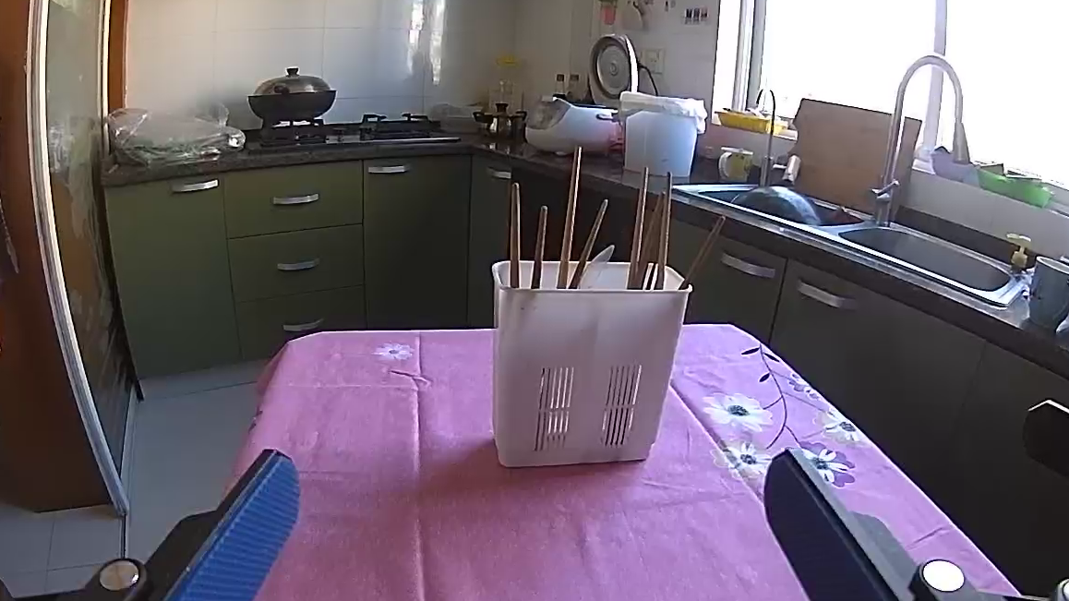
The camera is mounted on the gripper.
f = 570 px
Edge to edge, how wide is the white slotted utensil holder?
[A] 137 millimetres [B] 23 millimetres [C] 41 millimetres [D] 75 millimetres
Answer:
[A]
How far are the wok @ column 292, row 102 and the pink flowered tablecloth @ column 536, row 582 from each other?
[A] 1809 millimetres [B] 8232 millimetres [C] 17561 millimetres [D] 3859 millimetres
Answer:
[A]
